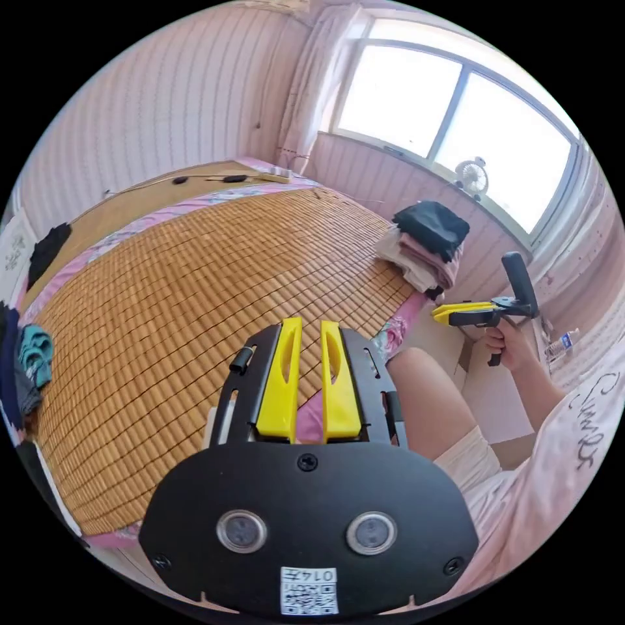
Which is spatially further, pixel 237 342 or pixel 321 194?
pixel 321 194

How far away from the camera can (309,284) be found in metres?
0.524

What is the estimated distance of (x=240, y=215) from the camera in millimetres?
677

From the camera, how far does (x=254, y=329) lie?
40.8 cm

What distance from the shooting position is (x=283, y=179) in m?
1.006

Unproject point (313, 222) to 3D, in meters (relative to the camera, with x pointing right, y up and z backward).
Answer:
(-0.011, 0.426, -0.749)

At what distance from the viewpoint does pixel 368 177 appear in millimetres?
1304

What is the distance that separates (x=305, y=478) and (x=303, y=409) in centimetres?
32.6

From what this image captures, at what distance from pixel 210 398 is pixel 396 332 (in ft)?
1.672

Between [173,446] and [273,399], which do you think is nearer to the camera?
[273,399]

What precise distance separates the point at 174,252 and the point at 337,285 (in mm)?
562

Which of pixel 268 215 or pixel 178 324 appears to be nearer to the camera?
pixel 178 324

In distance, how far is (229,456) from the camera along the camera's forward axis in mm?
45

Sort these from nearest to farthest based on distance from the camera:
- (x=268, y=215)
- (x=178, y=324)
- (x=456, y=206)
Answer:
(x=178, y=324)
(x=268, y=215)
(x=456, y=206)

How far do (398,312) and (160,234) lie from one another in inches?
36.82

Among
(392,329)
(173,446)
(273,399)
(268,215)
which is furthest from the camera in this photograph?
(268,215)

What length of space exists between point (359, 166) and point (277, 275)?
1551 millimetres

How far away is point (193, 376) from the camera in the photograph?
314 millimetres

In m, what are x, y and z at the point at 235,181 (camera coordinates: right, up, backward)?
(-0.523, 0.895, -0.925)

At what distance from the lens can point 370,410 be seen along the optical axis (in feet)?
0.220

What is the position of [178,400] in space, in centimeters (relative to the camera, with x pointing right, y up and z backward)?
(-26.8, -15.9, -27.9)

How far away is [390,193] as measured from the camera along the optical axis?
1268mm

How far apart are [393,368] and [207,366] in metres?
0.405
